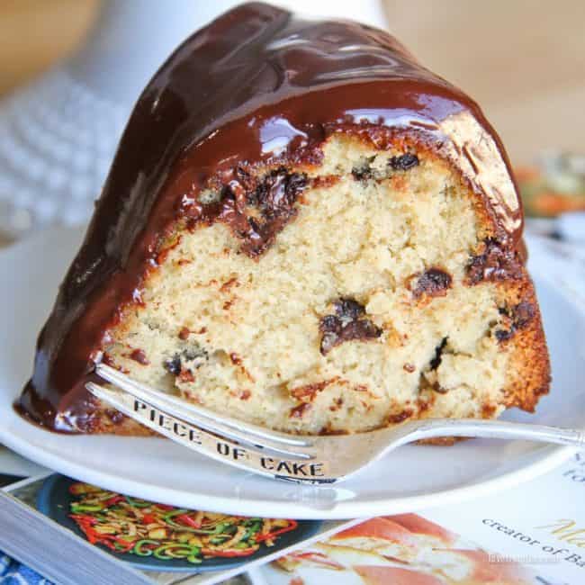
What's the camera's distance to the fork tine at <207, 416>? Roughly is fine.
About 26 cm from the camera.
